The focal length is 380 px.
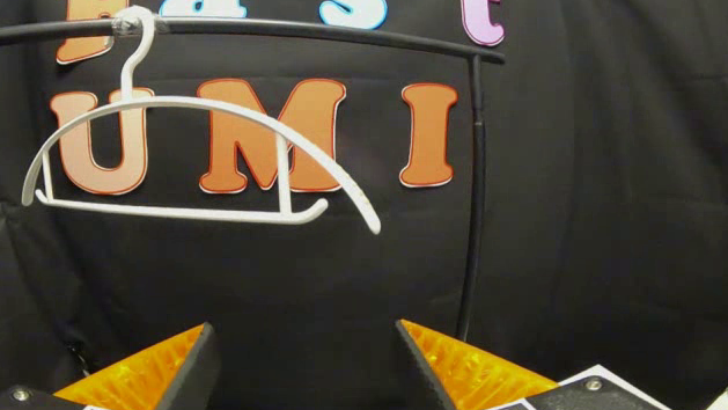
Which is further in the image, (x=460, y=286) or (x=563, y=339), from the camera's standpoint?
(x=563, y=339)

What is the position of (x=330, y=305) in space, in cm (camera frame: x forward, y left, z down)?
(109.0, 9.3, 34.9)

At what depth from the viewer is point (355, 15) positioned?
0.886 meters

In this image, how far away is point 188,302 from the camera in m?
0.985

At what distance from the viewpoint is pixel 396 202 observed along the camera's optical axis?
41.63 inches

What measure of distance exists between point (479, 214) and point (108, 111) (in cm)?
47.5

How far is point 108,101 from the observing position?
30.18 inches

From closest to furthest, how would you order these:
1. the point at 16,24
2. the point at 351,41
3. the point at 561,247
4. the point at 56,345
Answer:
the point at 351,41
the point at 16,24
the point at 56,345
the point at 561,247

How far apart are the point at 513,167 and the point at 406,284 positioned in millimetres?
538

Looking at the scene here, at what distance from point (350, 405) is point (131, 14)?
148.5cm

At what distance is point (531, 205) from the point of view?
3.886 ft

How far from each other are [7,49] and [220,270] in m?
1.060

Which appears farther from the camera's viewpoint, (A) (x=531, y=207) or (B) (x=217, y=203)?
(A) (x=531, y=207)

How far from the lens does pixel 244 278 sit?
3.285 feet

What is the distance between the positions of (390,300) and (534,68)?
3.183 ft

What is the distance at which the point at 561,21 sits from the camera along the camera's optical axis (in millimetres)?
1052

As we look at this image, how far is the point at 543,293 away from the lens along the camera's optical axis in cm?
130.8

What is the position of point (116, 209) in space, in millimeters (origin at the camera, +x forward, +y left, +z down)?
(284, 225, 10)

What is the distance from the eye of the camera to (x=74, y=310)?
37.19 inches

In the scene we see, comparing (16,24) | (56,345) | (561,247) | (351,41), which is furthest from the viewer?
(561,247)

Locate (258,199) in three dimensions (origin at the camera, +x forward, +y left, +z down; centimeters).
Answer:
(94.9, 27.8, -1.3)

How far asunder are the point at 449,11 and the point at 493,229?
0.787 metres
